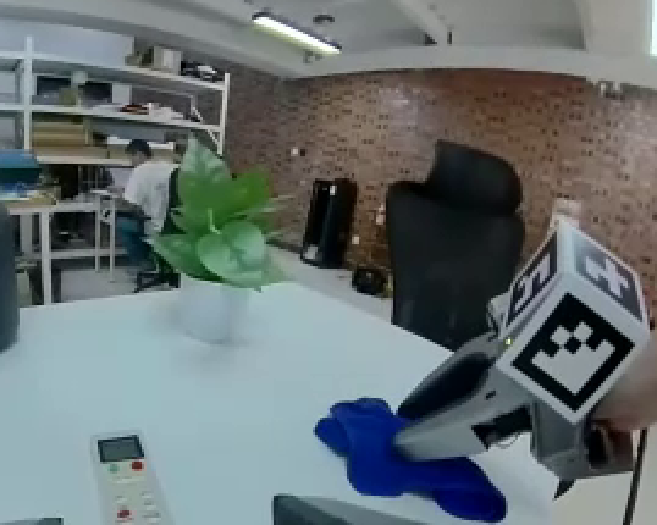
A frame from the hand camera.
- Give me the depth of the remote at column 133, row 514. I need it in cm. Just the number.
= 16.8
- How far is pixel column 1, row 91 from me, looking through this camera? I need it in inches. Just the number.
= 116.7
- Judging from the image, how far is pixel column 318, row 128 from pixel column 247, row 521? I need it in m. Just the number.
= 5.371
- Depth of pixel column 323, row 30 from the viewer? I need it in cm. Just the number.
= 446.5
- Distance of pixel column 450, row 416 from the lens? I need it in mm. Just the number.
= 262
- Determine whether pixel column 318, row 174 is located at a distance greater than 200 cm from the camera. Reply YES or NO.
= YES
